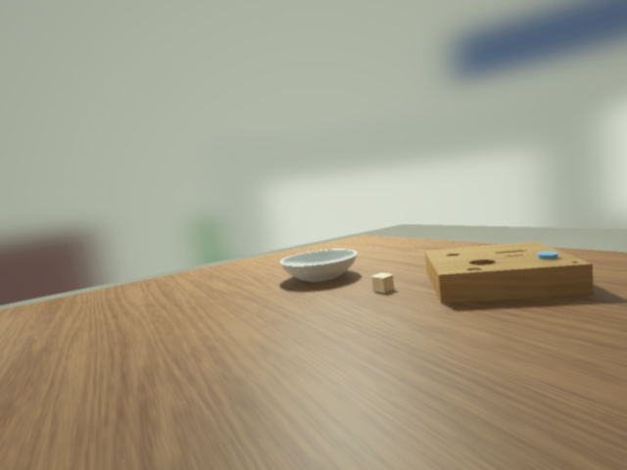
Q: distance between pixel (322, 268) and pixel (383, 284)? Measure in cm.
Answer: 14
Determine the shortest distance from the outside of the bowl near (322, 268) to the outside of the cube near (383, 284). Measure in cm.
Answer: 9
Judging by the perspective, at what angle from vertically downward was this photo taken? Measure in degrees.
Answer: 83
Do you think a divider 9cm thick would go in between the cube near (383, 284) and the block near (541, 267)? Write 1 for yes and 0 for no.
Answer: 0
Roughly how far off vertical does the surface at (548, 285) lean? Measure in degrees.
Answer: 0
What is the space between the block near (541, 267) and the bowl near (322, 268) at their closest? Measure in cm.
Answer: 14
